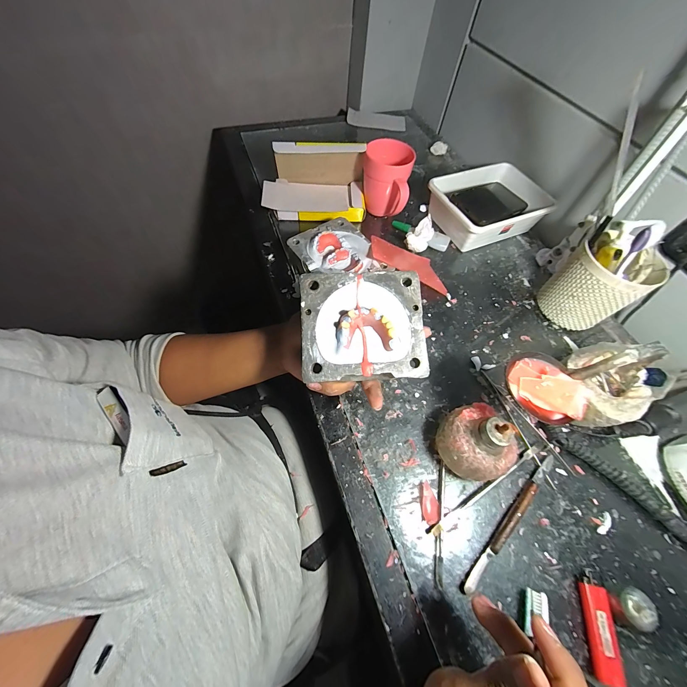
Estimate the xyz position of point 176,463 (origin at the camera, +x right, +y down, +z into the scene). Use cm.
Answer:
(-14.6, 10.5, 25.2)

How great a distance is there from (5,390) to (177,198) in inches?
29.01

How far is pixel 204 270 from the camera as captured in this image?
93.3 centimetres

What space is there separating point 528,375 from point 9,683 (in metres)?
0.389

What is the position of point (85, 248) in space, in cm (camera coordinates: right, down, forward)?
(-68.8, -25.2, 77.0)

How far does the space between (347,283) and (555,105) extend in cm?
49.3

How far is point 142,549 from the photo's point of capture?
0.208 metres

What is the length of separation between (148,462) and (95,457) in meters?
0.034

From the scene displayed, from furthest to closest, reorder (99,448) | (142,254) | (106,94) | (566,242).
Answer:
1. (142,254)
2. (106,94)
3. (566,242)
4. (99,448)

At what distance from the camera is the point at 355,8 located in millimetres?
616

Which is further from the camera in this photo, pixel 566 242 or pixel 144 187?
pixel 144 187

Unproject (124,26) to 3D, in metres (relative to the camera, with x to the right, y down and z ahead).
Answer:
(-0.397, -0.576, 0.525)

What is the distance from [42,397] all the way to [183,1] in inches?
28.71

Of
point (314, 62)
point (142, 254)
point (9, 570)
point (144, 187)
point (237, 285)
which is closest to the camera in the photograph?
point (9, 570)

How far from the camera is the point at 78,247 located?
0.761 metres

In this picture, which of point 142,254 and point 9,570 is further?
point 142,254

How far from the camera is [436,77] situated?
684 mm

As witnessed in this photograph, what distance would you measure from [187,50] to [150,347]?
617 millimetres

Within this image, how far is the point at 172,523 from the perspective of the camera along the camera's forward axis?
0.751ft

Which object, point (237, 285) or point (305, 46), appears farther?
point (237, 285)

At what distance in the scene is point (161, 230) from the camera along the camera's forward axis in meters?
0.820

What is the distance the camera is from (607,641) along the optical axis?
0.255 m

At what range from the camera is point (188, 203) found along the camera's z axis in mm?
792
